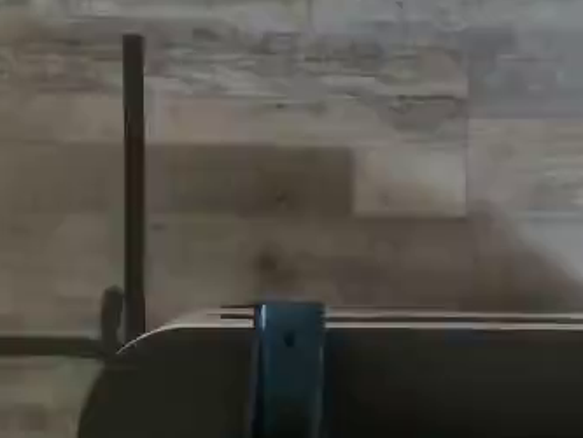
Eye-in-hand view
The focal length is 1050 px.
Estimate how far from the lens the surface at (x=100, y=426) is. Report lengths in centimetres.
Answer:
The depth is 68.8 centimetres.
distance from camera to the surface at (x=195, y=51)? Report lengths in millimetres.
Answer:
1005 millimetres, roughly.
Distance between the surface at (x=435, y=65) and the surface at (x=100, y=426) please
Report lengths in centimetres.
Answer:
roughly 47.0 centimetres
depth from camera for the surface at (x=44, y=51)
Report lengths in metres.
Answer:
I'd estimate 1.024 metres.
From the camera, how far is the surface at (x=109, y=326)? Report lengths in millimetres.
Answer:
Estimated at 1030 millimetres.
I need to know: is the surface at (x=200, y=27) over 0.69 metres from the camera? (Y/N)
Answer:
Y
